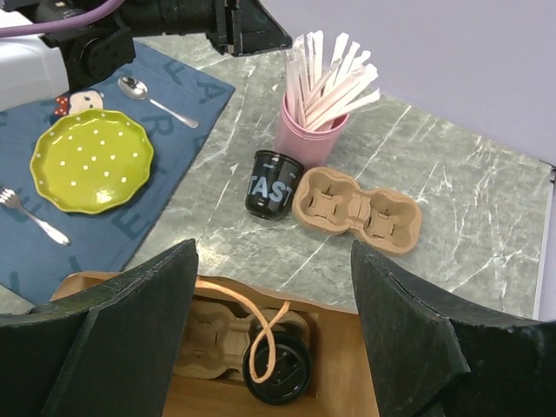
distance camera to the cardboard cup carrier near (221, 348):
0.507 m
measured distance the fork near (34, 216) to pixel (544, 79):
0.877 m
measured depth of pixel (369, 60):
0.670 m
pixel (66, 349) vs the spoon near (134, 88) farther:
the spoon near (134, 88)
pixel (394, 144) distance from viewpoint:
0.687 m
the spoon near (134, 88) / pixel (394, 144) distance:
0.517 m
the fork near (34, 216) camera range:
0.555 m
